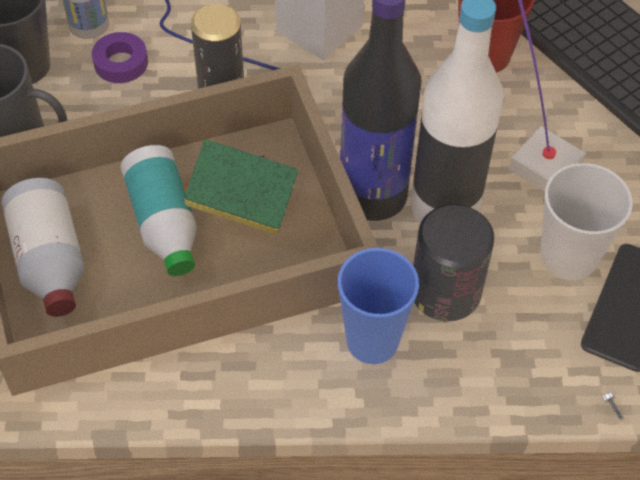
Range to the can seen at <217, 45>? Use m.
1.27
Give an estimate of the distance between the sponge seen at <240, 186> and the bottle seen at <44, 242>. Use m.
0.20
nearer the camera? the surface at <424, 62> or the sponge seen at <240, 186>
sponge seen at <240, 186>
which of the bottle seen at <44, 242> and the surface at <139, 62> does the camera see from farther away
surface at <139, 62>
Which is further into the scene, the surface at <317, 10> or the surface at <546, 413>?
surface at <317, 10>
